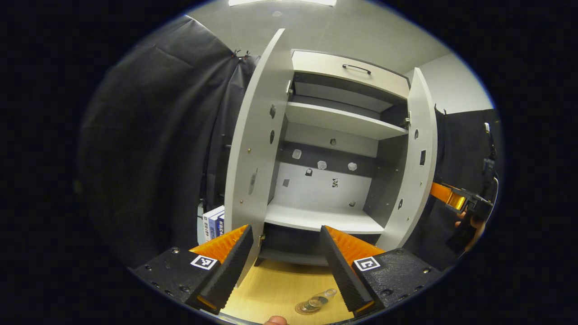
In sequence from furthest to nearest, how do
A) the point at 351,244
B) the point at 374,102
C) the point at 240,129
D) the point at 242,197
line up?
the point at 374,102
the point at 242,197
the point at 240,129
the point at 351,244

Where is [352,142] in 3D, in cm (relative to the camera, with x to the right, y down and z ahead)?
(32.0, -12.9, 65.9)

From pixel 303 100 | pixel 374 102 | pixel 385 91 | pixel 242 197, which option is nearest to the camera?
pixel 242 197

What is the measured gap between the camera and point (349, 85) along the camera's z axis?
0.436m

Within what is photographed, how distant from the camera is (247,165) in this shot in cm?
22.6

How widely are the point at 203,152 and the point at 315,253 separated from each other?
2.403ft

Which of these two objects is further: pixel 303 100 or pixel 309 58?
pixel 303 100

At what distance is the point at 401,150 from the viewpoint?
416 mm

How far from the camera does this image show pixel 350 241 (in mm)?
100

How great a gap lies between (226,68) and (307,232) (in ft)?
3.793

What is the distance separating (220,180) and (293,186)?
1.311ft

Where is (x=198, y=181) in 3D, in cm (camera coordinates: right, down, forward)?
(-45.9, 9.6, 63.5)

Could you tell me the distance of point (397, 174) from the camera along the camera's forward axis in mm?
420

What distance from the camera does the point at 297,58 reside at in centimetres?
40.2

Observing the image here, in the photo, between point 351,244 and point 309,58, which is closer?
point 351,244

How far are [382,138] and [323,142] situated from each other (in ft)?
0.996

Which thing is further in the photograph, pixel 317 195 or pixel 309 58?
pixel 317 195

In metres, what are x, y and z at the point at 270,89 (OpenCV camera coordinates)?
(-0.034, -0.165, 0.241)

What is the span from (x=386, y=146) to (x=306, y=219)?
506 millimetres

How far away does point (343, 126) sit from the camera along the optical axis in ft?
1.850

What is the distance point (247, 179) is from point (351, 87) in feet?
1.753

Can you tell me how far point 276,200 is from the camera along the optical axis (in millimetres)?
638

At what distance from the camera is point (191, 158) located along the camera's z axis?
577mm
